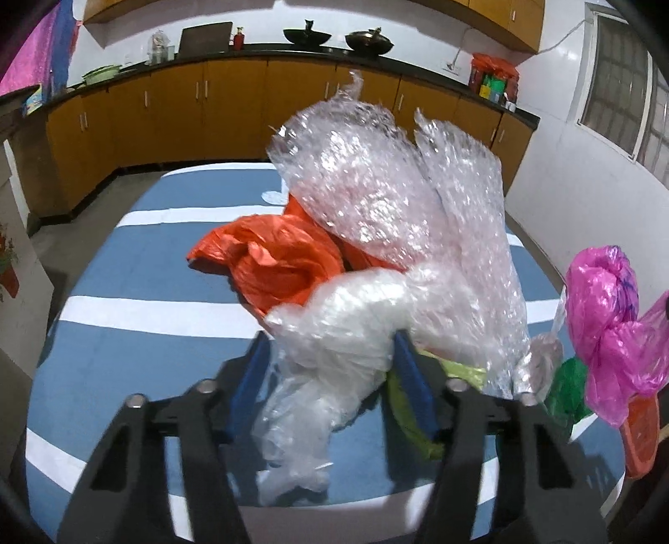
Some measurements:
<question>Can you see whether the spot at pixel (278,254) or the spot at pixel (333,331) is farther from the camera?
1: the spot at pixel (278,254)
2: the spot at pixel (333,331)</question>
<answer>1</answer>
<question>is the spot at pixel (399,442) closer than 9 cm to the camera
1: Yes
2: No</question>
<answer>2</answer>
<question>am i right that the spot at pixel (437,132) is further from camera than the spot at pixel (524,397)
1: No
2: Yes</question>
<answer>2</answer>
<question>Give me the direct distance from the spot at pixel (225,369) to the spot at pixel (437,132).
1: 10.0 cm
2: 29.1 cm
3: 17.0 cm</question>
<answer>3</answer>
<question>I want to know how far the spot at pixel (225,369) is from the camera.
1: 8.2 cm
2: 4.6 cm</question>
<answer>1</answer>
